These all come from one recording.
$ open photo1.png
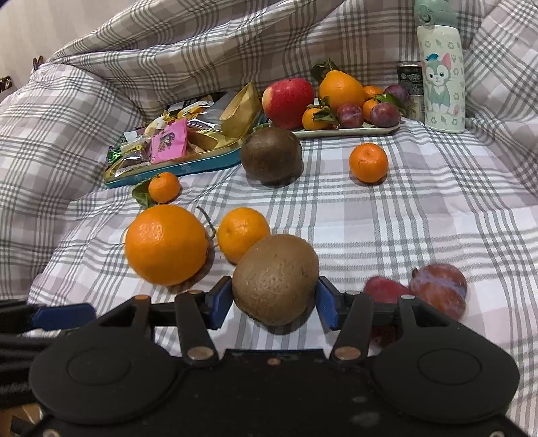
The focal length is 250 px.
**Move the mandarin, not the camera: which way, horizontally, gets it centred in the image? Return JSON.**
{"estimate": "right"}

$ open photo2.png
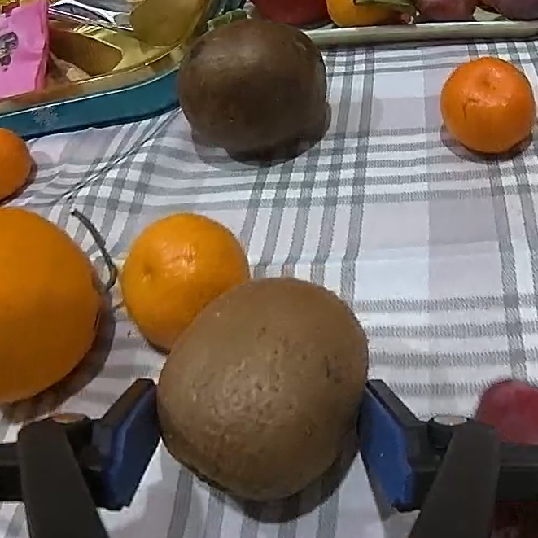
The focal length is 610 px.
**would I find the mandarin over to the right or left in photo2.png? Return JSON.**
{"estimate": "left"}

